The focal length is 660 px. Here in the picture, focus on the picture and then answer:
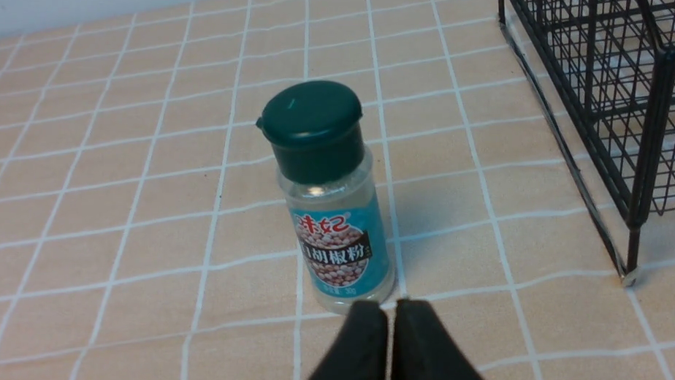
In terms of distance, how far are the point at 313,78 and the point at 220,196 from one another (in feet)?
0.388

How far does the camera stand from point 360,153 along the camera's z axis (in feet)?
0.802

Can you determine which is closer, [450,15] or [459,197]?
[459,197]

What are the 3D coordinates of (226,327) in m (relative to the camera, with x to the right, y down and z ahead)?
(-0.049, 0.062, 0.300)

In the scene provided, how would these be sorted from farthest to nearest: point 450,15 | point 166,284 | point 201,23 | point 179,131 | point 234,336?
point 201,23 → point 450,15 → point 179,131 → point 166,284 → point 234,336

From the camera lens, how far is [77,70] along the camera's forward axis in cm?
50.9

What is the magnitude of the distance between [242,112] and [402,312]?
0.336 m

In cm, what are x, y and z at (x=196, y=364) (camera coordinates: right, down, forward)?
(-6.0, 7.5, 28.8)

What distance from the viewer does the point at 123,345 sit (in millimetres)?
304

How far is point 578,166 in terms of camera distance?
1.094 feet

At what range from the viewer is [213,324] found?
0.303 metres

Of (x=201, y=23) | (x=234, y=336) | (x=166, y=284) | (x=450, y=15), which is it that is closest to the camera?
(x=234, y=336)

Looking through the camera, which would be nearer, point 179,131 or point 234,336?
point 234,336

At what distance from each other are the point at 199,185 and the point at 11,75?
0.237 meters

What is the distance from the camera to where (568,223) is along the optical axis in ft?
1.009

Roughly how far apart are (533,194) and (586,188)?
25 mm

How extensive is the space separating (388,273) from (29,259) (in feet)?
0.642

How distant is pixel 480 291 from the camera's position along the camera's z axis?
288 millimetres

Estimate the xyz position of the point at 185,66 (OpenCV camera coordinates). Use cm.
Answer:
(-10.9, -8.9, 48.6)

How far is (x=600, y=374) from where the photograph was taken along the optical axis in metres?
0.249

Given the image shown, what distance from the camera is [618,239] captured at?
294mm

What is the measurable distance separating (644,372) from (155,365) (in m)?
0.200

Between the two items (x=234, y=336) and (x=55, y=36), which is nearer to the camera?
(x=234, y=336)
